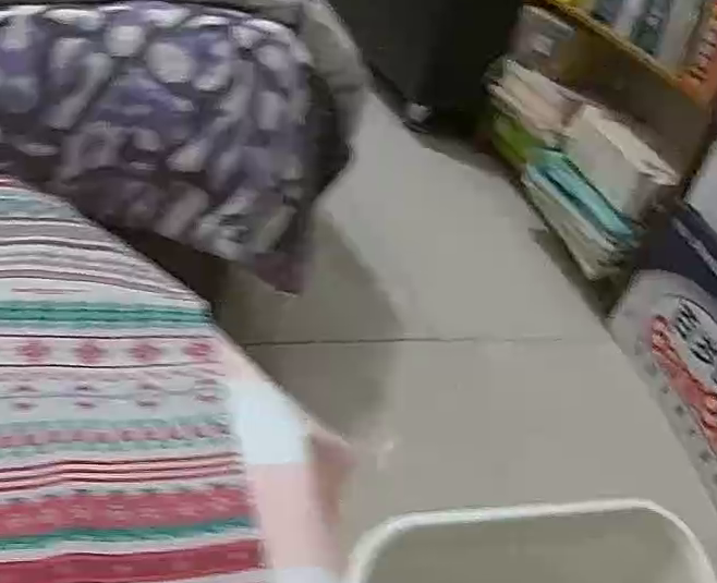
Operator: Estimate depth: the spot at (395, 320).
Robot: 82.9 centimeters
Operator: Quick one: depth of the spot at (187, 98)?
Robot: 47.7 centimeters
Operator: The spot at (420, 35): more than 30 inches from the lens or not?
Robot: yes
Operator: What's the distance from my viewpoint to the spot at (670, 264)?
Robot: 84.8 centimeters
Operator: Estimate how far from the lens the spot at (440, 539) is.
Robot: 29.6 centimeters
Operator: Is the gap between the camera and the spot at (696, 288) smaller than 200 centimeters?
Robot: yes
